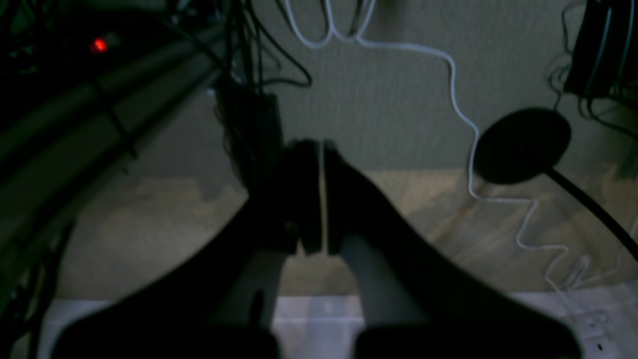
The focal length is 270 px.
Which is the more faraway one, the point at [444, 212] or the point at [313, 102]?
the point at [444, 212]
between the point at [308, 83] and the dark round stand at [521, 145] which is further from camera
the dark round stand at [521, 145]
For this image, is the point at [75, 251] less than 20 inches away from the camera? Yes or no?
no
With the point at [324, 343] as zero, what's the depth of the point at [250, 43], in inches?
-19.7 inches
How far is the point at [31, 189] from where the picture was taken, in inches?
5.3 inches
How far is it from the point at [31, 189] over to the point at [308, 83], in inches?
20.1 inches
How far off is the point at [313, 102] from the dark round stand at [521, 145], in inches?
21.2 inches
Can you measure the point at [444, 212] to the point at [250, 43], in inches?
27.9 inches
